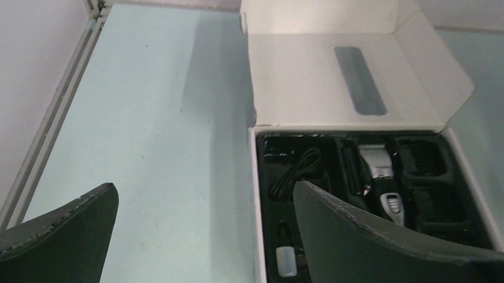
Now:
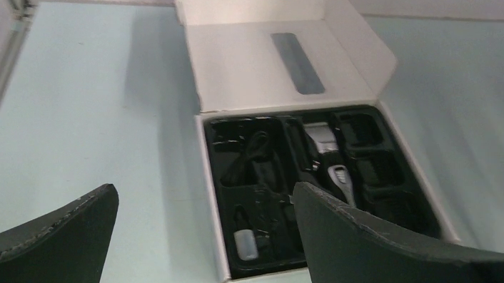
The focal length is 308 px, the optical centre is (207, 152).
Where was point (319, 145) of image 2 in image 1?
[373, 169]
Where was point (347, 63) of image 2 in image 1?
[414, 83]
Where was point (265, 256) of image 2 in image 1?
[303, 276]
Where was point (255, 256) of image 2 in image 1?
[294, 274]
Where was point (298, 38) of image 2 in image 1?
[362, 53]
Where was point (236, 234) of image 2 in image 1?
[278, 250]
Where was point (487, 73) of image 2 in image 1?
out of view
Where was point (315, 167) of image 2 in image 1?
[366, 191]
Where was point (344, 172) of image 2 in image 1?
[397, 200]
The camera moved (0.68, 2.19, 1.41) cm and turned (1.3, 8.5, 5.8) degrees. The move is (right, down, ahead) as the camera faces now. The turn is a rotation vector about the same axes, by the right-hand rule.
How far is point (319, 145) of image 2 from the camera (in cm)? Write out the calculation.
Match in image 1: (373, 169)
Lens distortion: small
Corrected for the turn = (373, 169) rotated by (-1.3, -8.5, -5.8) degrees = (319, 161)
Parallax in y = 161 - 145 = 16 px
Pixels from centre = 161 - 152 = 9 px
Depth = (focal length * move down - pixels from centre * move ahead) / parallax = (308 * 2.19 - 9 * 1.41) / 16 = (674.52 - 12.69) / 16 = 661.83 / 16 = 41.4 cm
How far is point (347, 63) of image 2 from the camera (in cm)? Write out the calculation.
Match in image 1: (414, 83)
Lens distortion: small
Corrected for the turn = (414, 83) rotated by (-1.3, -8.5, -5.8) degrees = (346, 79)
Parallax in y = 79 - 63 = 16 px
Pixels from centre = 79 - 152 = -73 px
Depth = (focal length * move down - pixels from centre * move ahead) / parallax = (308 * 2.19 - (-73) * 1.41) / 16 = (674.52 - (-102.93)) / 16 = 777.45 / 16 = 48.6 cm
